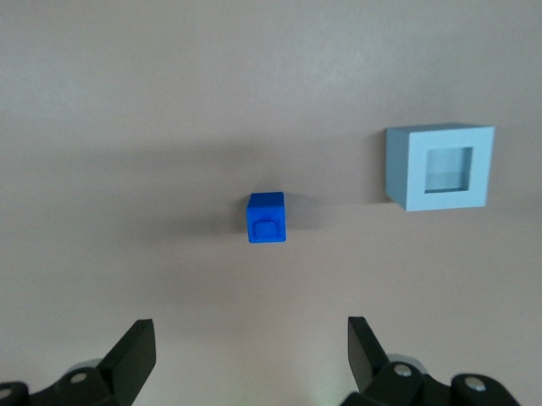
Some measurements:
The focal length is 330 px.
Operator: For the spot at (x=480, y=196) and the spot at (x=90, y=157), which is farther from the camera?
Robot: the spot at (x=90, y=157)
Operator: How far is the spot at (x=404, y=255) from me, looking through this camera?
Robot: around 0.48 metres
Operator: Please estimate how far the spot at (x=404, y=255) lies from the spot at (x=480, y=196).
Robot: around 0.14 metres
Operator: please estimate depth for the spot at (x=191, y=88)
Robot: around 0.41 metres
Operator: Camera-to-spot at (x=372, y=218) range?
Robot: around 0.46 metres
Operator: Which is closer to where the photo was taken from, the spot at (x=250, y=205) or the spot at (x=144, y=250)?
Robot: the spot at (x=250, y=205)
